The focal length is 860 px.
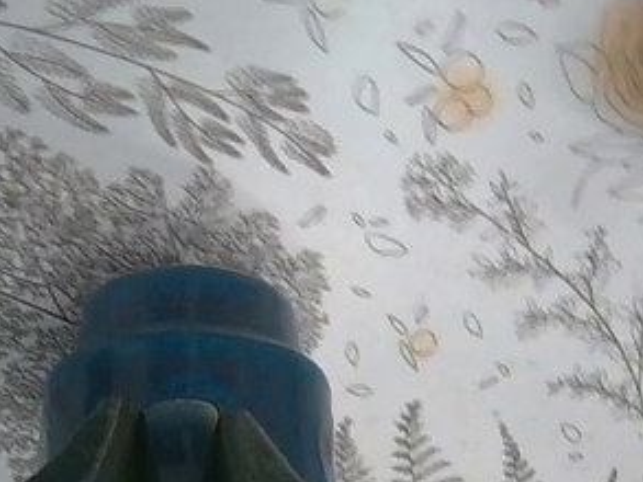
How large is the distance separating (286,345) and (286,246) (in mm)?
45

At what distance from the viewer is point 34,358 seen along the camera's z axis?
21.4 cm

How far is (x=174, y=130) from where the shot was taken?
0.658 ft

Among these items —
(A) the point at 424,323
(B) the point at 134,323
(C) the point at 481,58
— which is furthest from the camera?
(A) the point at 424,323

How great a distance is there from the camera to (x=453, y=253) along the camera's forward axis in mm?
229

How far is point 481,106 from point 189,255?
0.256 feet

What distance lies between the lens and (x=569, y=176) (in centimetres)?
22.8

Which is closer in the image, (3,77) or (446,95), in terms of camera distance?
(3,77)

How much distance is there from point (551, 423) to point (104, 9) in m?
0.169

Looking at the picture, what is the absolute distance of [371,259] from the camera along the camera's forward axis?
0.225m

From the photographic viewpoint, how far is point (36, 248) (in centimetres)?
20.3

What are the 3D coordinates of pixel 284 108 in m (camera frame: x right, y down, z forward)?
(-0.009, -0.031, 0.205)

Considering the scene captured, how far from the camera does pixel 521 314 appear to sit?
9.49 inches

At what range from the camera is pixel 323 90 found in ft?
0.674

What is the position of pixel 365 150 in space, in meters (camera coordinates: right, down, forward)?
(0.010, -0.021, 0.213)

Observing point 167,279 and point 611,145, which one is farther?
point 611,145

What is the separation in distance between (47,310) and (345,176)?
81mm

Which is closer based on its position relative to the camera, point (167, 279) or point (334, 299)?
point (167, 279)

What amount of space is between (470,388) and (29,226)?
0.129m

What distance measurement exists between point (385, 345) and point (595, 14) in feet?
0.308

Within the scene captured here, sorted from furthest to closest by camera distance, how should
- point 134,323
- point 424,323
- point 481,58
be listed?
point 424,323
point 481,58
point 134,323

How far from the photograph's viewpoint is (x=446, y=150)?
21.8 cm

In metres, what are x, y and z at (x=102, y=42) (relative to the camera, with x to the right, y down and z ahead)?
(-0.048, -0.044, 0.190)
